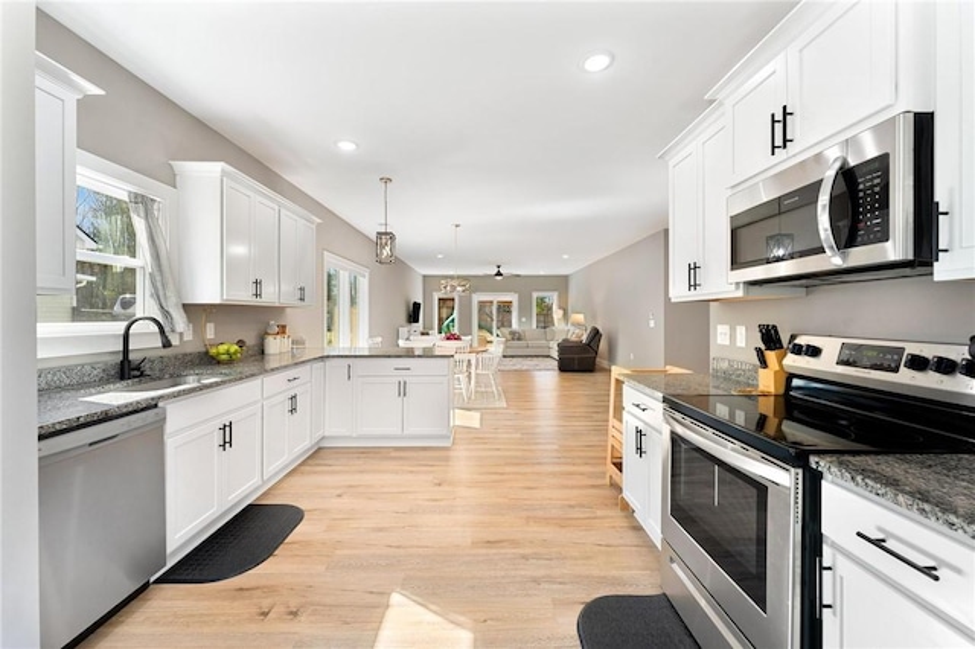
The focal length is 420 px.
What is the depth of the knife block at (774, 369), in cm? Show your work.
Endpoints: (772, 350), (772, 395)
Real span ≈ 21.0 cm
Apparent span = 395 - 350 = 45 px
Distance = focal length * real span / apparent span = 420 * 21.0 / 45 = 196.0 cm
